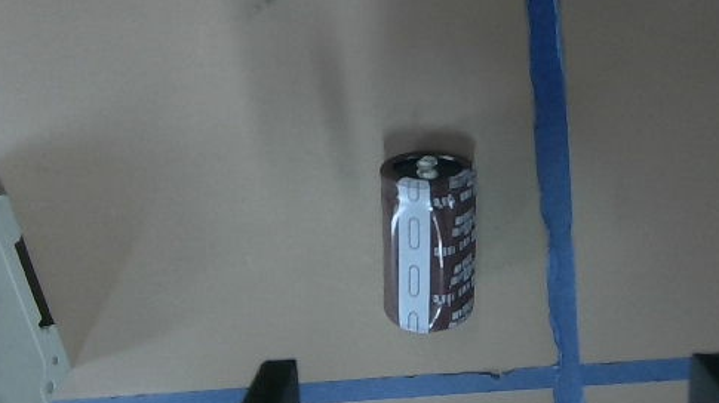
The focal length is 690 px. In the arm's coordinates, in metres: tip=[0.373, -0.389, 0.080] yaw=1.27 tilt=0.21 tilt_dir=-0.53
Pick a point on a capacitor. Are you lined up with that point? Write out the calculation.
Capacitor: at (432, 242)
Spot straight below the gripper: (482, 228)
Offset right in the image ≈ -0.017 m
Offset up in the image ≈ 0.010 m (as if seen from straight overhead; perspective puts the point's pixel below the landing spot)
Image right, in the arm's axes = (cos(yaw), sin(yaw)) = (cos(1.27), sin(1.27)) = (0.296, 0.955)
Image up, in the arm's axes = (-sin(yaw), cos(yaw)) = (-0.955, 0.296)
Move = offset right × image right + offset up × image up = -0.017 × (0.296, 0.955) + 0.010 × (-0.955, 0.296) = (-0.015, -0.013) m
Target = tip + move = (0.373, -0.389) + (-0.015, -0.013) = (0.358, -0.402) m
Distance to move = √((-0.015)² + (-0.013)²) = 0.01985 m
Lined up (within 0.02 m)? 0.01985 < 0.02, so yes
